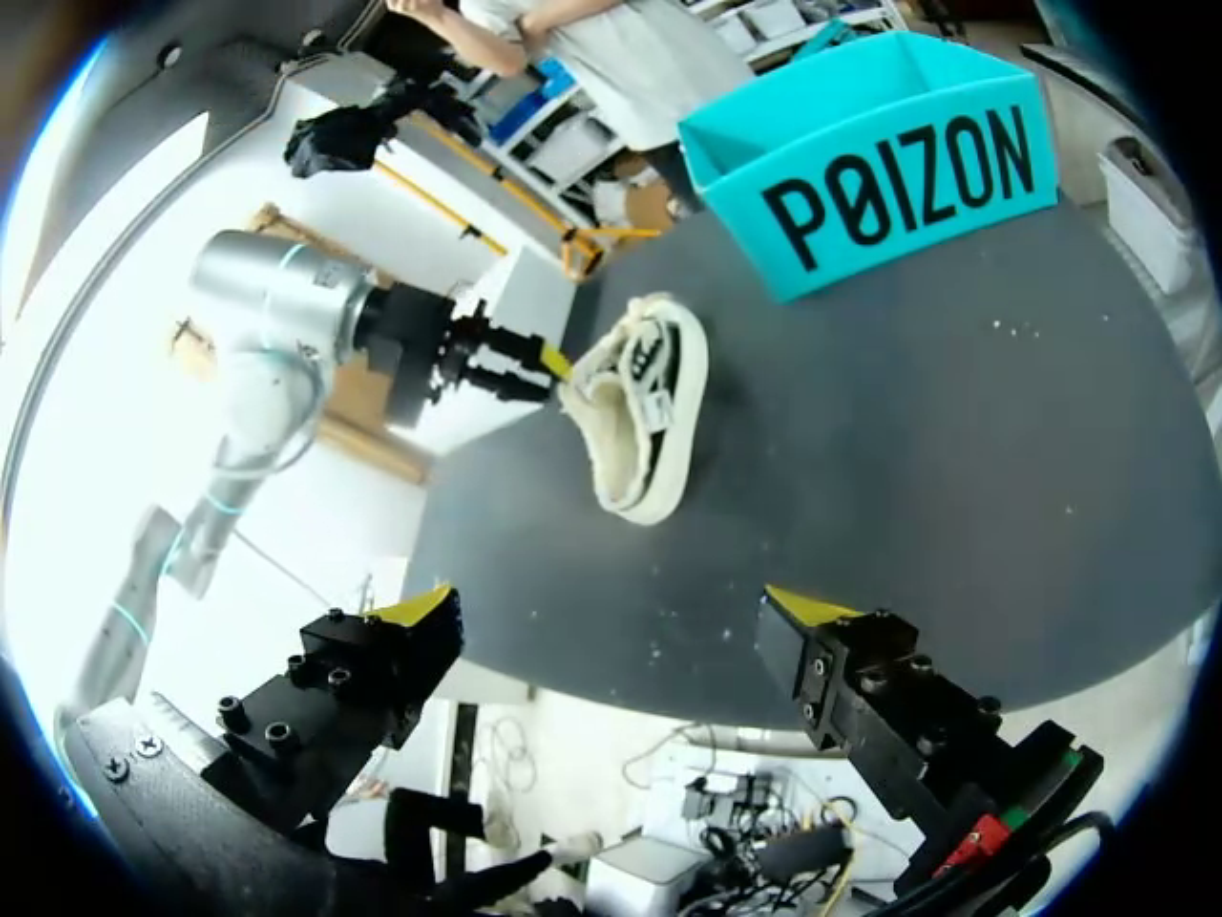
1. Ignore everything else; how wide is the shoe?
Probably around 0.141 m.
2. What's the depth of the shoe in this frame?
Around 0.350 m.
